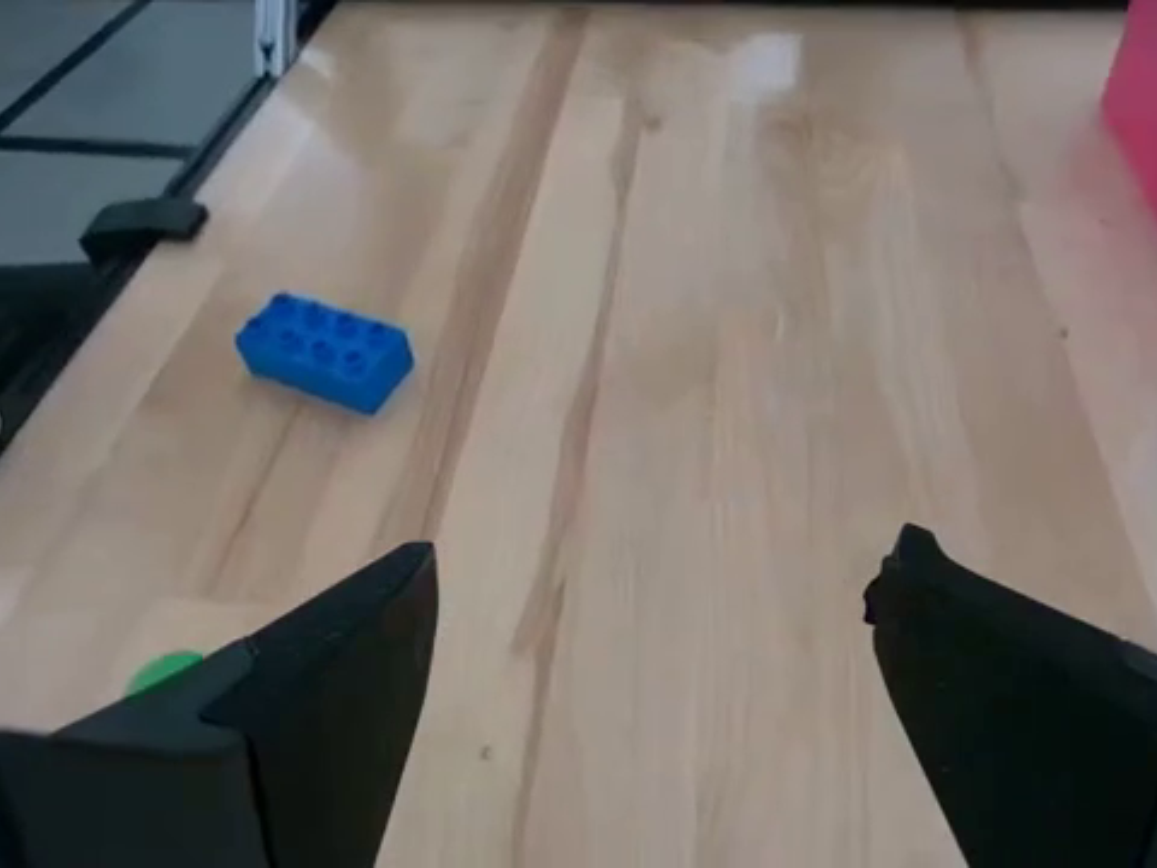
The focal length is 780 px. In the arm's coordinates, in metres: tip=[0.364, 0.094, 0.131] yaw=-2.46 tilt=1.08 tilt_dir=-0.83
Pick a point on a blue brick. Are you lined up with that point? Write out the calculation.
Blue brick: pixel (314, 348)
Going straight down, the gripper lands at: (660, 826)
Gap right in the picture ≈ -0.122 m
Gap up in the picture ≈ 0.164 m
Picture right, in the arm's axes = (cos(yaw), sin(yaw)) = (cos(-2.46), sin(-2.46)) = (-0.777, -0.630)
Picture up, in the arm's axes = (-sin(yaw), cos(yaw)) = (0.630, -0.777)
Move = gap right × picture right + gap up × picture up = -0.122 × (-0.777, -0.630) + 0.164 × (0.630, -0.777) = (0.198, -0.051) m
Goal = tip + move = (0.364, 0.094) + (0.198, -0.051) = (0.562, 0.043) m
Length of the move = √(0.198² + (-0.051)²) = 0.204 m
Lined up (within 0.02 m)? 0.204 ≥ 0.02, so no
